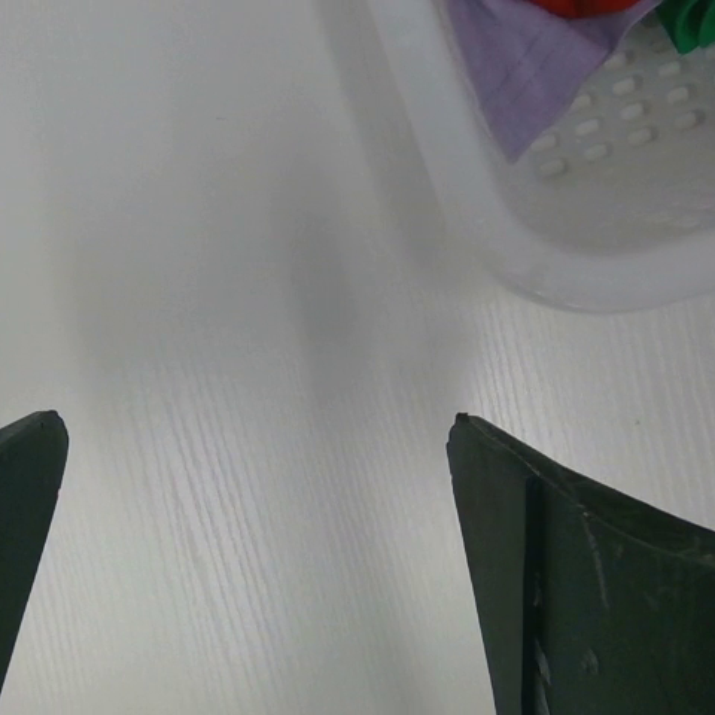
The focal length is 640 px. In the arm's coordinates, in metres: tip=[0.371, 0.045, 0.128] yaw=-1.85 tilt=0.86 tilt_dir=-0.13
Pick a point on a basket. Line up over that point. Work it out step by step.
Basket: at (691, 253)
Where the gripper would land: (310, 388)
Offset right in the picture ≈ 0.099 m
Offset up in the picture ≈ 0.040 m
Picture right, in the arm's axes = (cos(yaw), sin(yaw)) = (cos(-1.85), sin(-1.85)) = (-0.276, -0.961)
Picture up, in the arm's axes = (-sin(yaw), cos(yaw)) = (0.961, -0.276)
Move = offset right * picture right + offset up * picture up = 0.099 * (-0.276, -0.961) + 0.040 * (0.961, -0.276) = (0.011, -0.106) m
Goal = tip + move = (0.371, 0.045) + (0.011, -0.106) = (0.382, -0.061) m
Length of the move = sqrt(0.011^2 + (-0.106)^2) = 0.107 m
Lined up before moving (within 0.02 m)? 0.107 >= 0.02, so no
